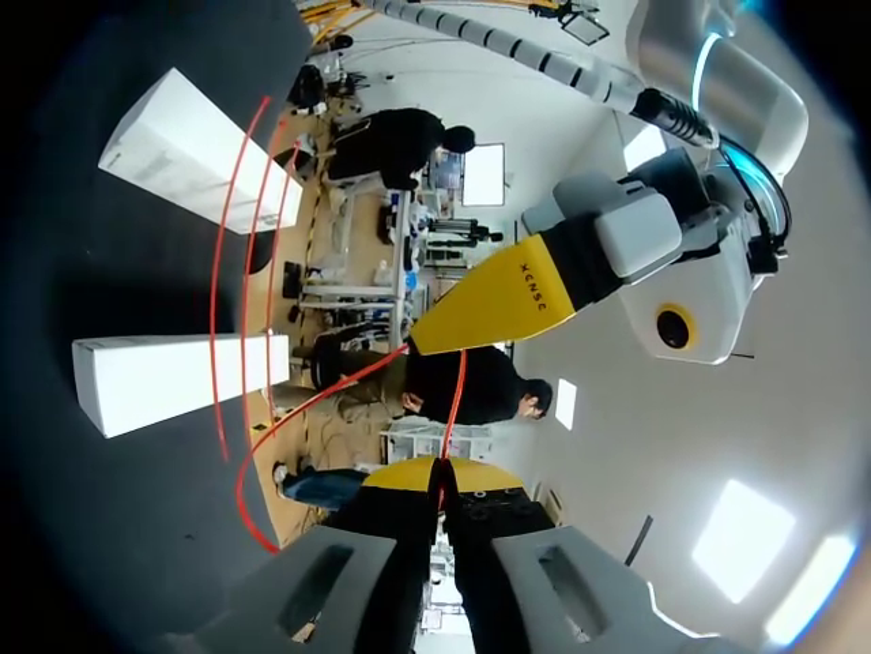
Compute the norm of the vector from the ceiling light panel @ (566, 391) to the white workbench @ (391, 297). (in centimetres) 272.9 cm
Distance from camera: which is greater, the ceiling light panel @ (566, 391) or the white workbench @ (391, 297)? the ceiling light panel
